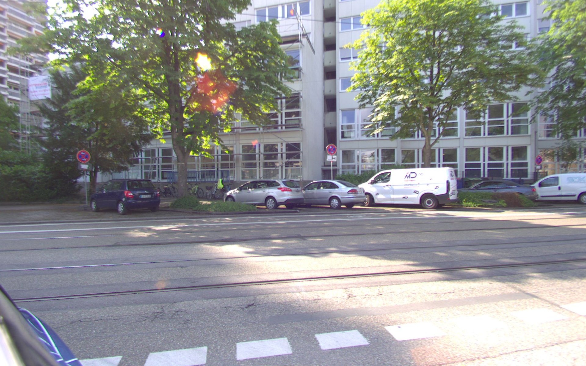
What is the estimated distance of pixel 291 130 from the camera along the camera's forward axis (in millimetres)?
22677

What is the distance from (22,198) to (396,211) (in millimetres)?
19670

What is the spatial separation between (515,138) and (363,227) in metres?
25.5

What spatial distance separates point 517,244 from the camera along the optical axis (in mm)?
5996

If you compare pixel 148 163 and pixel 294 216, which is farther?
pixel 148 163

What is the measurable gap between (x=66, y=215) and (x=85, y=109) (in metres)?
5.94

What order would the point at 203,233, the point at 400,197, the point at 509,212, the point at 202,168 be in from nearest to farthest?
the point at 203,233, the point at 509,212, the point at 400,197, the point at 202,168

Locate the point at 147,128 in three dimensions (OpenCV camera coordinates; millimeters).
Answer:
(-8343, -3049, 18011)

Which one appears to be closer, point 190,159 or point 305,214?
point 305,214

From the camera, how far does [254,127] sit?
2393cm

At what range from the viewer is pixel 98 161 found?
1736cm

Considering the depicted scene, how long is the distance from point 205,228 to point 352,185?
7.29 metres

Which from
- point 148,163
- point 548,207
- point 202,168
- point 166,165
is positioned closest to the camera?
point 548,207

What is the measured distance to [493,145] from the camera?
87.8 feet

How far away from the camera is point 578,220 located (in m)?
8.53

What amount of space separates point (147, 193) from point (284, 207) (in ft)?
18.8

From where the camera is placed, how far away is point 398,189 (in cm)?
1497

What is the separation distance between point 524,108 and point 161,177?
105ft

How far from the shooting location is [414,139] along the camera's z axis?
28448 millimetres

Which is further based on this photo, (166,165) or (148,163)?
(166,165)

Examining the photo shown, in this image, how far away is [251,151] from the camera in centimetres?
2543

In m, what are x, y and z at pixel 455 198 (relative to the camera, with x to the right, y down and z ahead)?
(7.37, 0.69, 13.44)

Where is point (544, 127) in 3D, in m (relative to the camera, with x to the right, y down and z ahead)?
(24.33, -5.02, 28.94)
